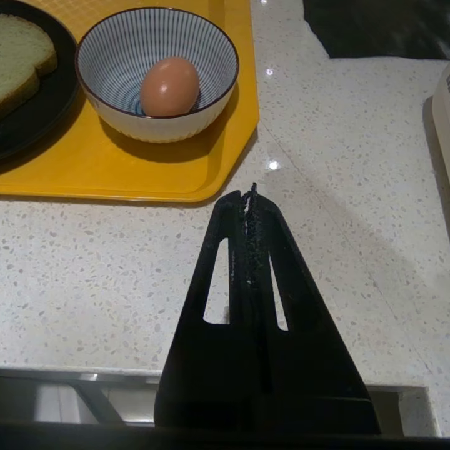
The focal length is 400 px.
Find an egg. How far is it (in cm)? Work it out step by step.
Pixel: (170, 86)
Endpoints: (141, 87), (199, 87)
Size in pixels = 199 - 141 = 58 px
True size ≈ 4.3 cm
Depth = focal length · true size / size in pixels = 400 · 4.3 / 58 = 29.7 cm
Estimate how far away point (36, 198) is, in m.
0.293
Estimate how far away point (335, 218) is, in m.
0.305
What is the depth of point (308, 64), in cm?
38.2
